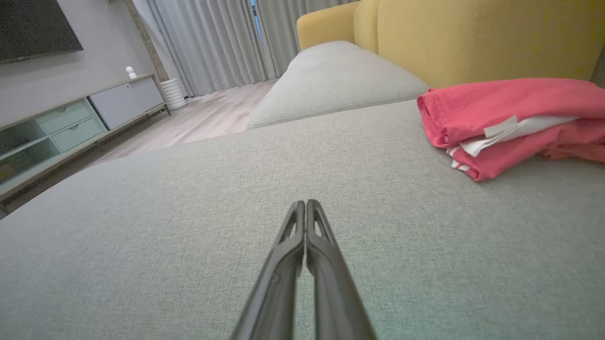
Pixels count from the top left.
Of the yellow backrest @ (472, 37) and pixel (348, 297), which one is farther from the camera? yellow backrest @ (472, 37)
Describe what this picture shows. A gripper is held over a grey sofa seat with a yellow back and some pinkish-red fabric on it, in a living room with a TV, a low cabinet and grey curtains.
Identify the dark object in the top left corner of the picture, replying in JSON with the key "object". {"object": "television"}
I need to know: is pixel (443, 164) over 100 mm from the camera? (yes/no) Yes
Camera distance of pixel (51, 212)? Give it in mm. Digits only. 358
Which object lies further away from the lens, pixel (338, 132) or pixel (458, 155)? pixel (338, 132)
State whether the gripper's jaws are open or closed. Closed, tips together
